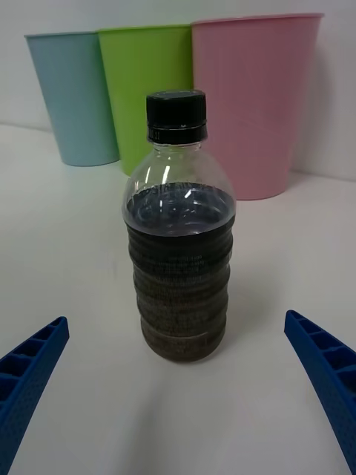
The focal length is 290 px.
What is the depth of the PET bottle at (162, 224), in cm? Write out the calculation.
True size: about 6.2 cm
Opposite edges: (125, 221), (231, 230)
Size in pixels = sqrt((231 - 125)^2 + (230 - 221)^2) = 106 px
Distance from the camera = focal length * true size / size in pixels = 290 * 6.2 / 106 = 17.0 cm
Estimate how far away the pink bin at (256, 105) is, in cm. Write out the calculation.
True size: about 22.6 cm
Opposite edges: (256, 17), (262, 199)
Size in pixels = sqrt((262 - 256)^2 + (199 - 17)^2) = 182 px
Distance from the camera = focal length * true size / size in pixels = 290 * 22.6 / 182 = 36.0 cm
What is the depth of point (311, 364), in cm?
11.7
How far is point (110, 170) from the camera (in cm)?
57.2
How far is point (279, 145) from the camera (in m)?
0.401
